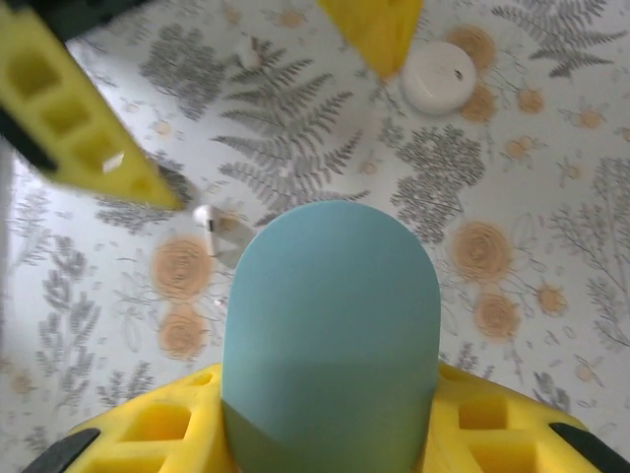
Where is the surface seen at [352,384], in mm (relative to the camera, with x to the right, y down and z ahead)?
(6, 26, 67)

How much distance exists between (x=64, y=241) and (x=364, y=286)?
9.81 inches

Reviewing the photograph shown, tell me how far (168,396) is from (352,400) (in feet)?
0.113

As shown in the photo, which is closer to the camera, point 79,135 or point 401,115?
point 79,135

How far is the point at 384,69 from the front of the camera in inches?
5.71

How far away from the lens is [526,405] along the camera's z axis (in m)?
0.067

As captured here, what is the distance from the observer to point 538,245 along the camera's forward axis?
0.254m

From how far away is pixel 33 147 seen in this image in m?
0.103

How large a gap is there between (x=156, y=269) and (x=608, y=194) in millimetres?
308

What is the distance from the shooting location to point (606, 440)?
234mm

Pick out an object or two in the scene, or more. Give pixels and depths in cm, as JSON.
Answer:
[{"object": "light-blue case", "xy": [330, 325], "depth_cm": 6.8}]

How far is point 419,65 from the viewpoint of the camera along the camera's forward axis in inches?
9.94

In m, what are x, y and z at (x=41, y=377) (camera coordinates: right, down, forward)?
(-0.170, 0.087, 0.233)

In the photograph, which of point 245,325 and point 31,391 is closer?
point 245,325

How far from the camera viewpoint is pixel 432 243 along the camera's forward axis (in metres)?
0.252

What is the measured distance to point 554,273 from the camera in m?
0.251

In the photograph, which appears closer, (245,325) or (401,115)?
(245,325)

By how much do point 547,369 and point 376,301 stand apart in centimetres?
23.1
